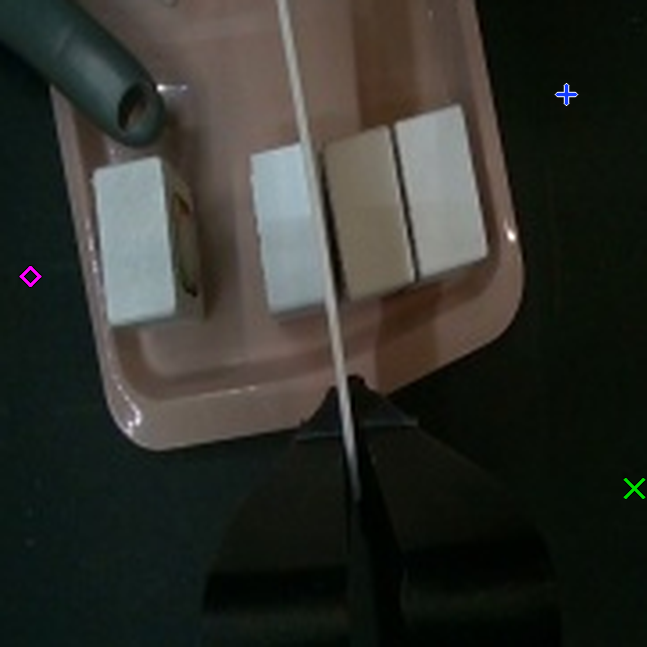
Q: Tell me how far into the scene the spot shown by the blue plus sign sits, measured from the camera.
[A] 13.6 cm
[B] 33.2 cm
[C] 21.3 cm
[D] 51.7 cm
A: C
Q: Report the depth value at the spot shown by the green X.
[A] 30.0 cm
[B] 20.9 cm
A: B
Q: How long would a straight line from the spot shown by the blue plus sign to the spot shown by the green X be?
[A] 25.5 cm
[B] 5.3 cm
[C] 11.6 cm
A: C
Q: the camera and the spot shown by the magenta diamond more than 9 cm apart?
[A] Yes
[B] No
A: A
